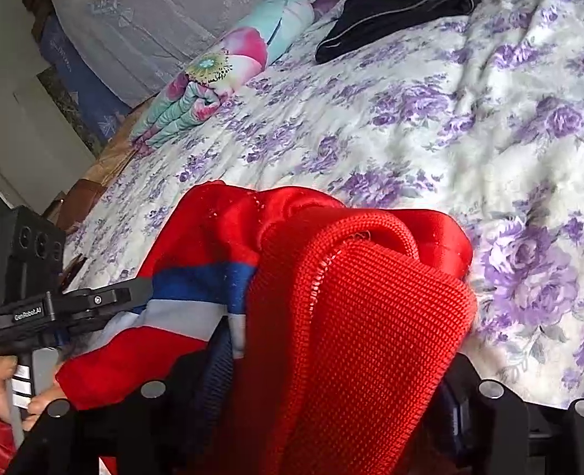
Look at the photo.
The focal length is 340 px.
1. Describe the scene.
A bunched-up red garment with blue and white bands lies on a bed with a floral sheet, close to the camera. Black gripper parts are visible at the left and bottom edges, with a person's fingers at the lower left. A colourful rolled cloth and a black item lie farther back on the bed.
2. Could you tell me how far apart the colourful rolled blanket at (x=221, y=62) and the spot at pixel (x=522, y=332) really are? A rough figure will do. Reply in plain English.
The straight-line distance between the colourful rolled blanket at (x=221, y=62) and the spot at pixel (x=522, y=332) is 64 cm.
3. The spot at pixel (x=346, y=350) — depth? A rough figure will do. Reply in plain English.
The camera is separated from the spot at pixel (x=346, y=350) by 8 cm.
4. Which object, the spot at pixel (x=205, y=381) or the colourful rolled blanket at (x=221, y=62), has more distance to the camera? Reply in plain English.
Between the spot at pixel (x=205, y=381) and the colourful rolled blanket at (x=221, y=62), the object deeper in the scene is the colourful rolled blanket at (x=221, y=62).
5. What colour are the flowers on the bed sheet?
Purple
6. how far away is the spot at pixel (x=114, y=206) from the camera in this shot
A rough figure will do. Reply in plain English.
By my estimate, the spot at pixel (x=114, y=206) is 63 cm from the camera.
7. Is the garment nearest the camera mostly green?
No, it's mostly red.
